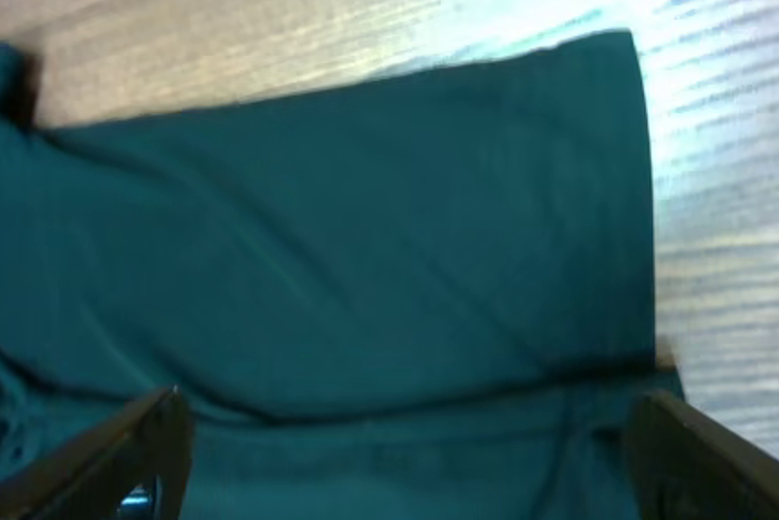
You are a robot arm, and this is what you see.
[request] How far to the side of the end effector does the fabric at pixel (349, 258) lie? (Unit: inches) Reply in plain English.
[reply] Roughly 1.3 in left.
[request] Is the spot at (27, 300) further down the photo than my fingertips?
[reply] No.
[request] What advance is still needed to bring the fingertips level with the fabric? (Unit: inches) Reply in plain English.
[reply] Close to 8.2 in.
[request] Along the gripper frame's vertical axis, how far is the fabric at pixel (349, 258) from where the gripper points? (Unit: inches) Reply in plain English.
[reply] Go 3.5 in down.
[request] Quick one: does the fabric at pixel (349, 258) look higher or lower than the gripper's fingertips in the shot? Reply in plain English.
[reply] The fabric at pixel (349, 258) is higher in the shot.
